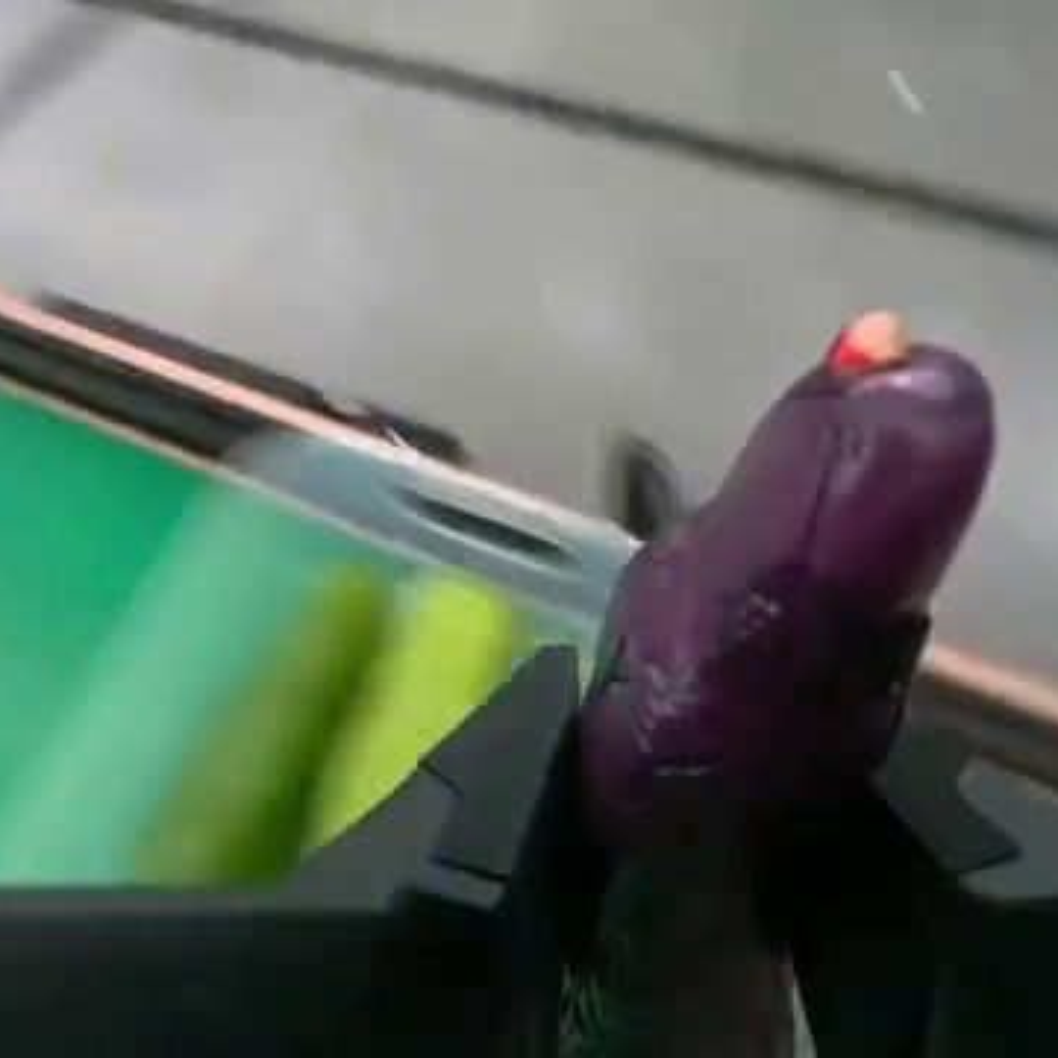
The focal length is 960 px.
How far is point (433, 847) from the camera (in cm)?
6.3
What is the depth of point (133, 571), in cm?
36.6
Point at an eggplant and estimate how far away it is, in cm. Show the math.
Location: (745, 700)
Endpoints: (601, 640), (892, 741)
Size in pixels = sqrt((892 - 601)^2 + (741 - 640)^2) = 308 px
Real size: about 2.4 cm
Distance from the camera = focal length * real size / size in pixels = 960 * 2.4 / 308 = 7.5 cm
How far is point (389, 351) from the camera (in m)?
1.441
